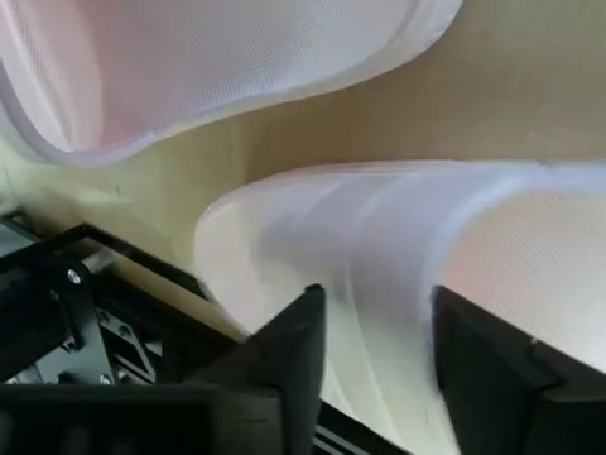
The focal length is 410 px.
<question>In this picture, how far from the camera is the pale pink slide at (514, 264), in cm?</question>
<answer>13.4 centimeters</answer>
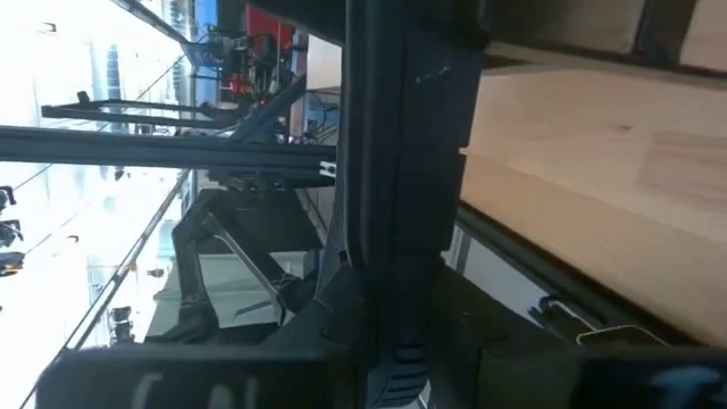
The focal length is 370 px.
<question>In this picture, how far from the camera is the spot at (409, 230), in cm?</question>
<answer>7.9 centimeters</answer>
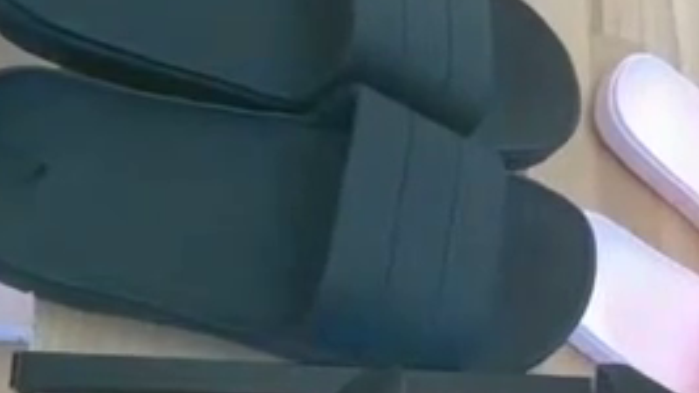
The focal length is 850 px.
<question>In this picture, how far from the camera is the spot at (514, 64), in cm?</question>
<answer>36.7 centimeters</answer>
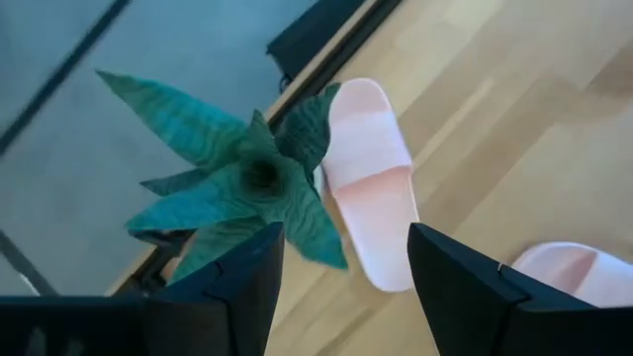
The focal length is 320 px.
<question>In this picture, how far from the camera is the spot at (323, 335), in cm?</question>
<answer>39.3 centimeters</answer>
